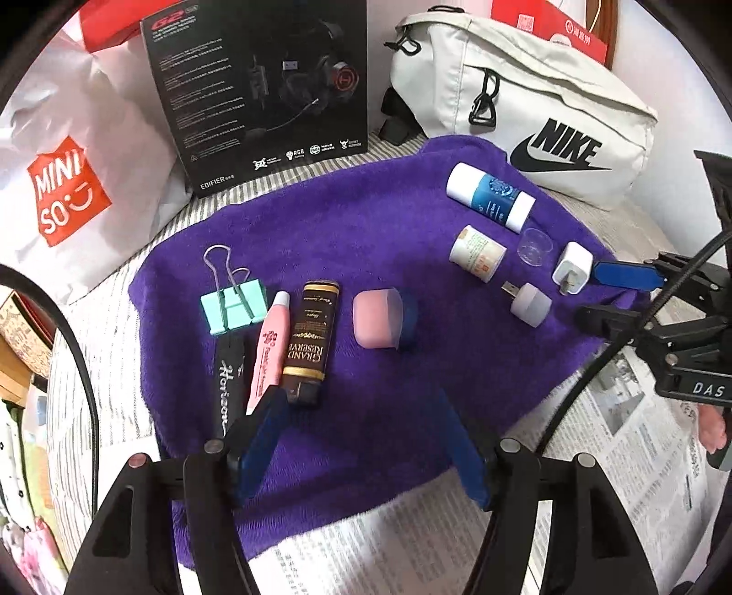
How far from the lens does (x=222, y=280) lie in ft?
0.622

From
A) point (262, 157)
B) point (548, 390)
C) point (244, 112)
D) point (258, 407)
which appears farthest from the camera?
point (262, 157)

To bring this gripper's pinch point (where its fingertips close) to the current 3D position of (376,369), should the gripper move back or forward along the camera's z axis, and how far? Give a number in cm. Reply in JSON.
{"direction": "forward", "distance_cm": 2.3}

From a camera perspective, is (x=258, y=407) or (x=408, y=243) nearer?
(x=258, y=407)

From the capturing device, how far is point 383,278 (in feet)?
0.613

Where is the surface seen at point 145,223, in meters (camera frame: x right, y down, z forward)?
(-0.218, -0.095, 0.210)

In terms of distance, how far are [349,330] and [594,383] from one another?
0.178m

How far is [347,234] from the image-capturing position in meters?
0.211

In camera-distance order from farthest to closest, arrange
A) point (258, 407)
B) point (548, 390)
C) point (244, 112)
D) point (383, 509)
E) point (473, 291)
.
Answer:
point (244, 112) > point (473, 291) > point (548, 390) > point (383, 509) > point (258, 407)

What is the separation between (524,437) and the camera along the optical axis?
133 millimetres

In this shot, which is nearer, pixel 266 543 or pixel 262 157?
pixel 266 543

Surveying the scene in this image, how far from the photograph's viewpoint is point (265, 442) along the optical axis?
85 mm

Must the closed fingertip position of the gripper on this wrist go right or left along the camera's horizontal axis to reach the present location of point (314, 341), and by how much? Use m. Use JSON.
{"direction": "left", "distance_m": 0.026}

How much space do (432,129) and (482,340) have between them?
263 millimetres

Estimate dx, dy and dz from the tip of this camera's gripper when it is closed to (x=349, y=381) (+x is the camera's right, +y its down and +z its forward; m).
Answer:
(-0.006, 0.000, 0.020)

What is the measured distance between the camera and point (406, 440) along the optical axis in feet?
0.437

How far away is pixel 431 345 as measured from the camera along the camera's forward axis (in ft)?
0.525

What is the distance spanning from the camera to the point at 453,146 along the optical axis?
0.234 meters

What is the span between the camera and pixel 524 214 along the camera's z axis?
0.611 ft

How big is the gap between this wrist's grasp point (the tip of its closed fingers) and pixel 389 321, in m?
0.041

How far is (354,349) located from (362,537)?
10.6cm

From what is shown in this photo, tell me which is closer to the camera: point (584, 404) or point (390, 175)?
point (584, 404)

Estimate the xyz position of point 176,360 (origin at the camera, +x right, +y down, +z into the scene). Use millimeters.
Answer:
(-112, 26, 141)

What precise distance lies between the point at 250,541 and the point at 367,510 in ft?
0.213

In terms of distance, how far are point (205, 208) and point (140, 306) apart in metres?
0.152

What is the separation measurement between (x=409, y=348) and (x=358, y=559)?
0.122 m

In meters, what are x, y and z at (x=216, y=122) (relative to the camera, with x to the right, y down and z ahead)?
(-0.143, -0.192, 0.199)
